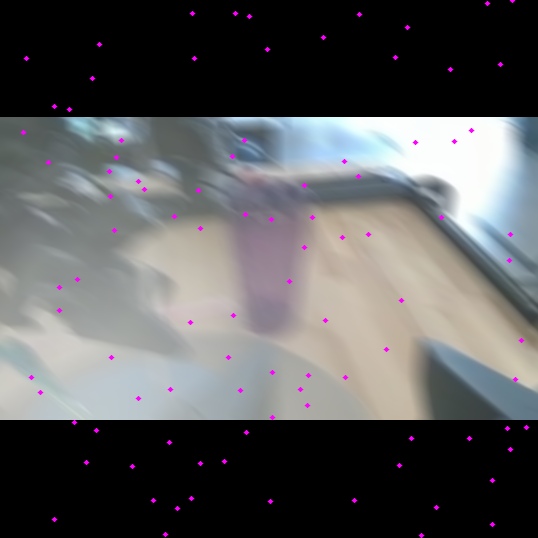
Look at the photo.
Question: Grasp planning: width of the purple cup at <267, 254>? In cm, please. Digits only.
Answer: 7.5

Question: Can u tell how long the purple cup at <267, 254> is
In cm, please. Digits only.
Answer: 17.0

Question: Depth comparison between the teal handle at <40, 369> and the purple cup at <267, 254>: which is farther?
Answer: purple cup

